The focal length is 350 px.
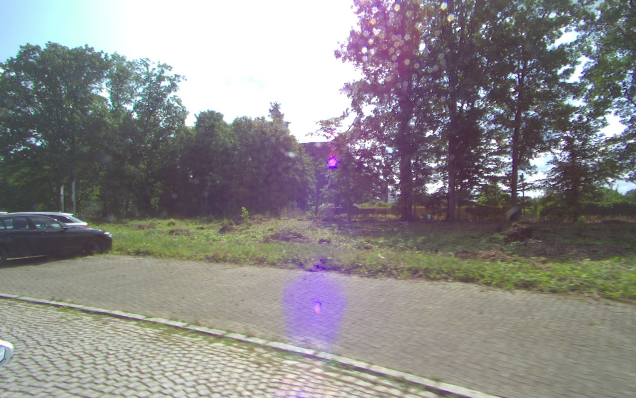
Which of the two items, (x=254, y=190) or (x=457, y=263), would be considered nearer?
(x=457, y=263)

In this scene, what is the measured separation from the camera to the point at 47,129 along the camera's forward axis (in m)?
45.3

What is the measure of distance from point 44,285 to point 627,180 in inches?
1830

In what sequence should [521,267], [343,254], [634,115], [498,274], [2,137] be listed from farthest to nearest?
[2,137] > [634,115] > [343,254] > [521,267] > [498,274]

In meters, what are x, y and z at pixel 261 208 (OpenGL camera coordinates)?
(-8.79, -1.38, -53.79)

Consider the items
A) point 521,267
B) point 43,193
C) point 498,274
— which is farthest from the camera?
point 43,193

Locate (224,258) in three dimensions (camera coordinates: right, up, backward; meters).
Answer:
(-2.93, -1.79, -10.83)

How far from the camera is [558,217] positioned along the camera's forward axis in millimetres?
36272

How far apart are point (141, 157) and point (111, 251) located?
1742 inches

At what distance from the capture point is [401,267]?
839 centimetres

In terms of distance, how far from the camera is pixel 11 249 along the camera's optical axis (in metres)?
10.3

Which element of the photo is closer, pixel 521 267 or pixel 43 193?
pixel 521 267

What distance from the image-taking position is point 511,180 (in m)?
33.1

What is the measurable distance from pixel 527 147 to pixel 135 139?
50.3 metres

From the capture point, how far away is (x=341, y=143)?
127 ft

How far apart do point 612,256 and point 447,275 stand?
7.73m

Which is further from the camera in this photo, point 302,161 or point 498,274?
point 302,161

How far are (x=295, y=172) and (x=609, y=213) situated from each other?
143ft

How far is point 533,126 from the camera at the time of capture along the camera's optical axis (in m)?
31.5

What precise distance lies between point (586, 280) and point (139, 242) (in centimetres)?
1337

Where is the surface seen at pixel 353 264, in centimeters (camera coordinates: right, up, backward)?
(92, -166, -908)

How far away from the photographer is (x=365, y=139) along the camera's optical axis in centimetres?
4827

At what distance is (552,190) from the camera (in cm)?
3424
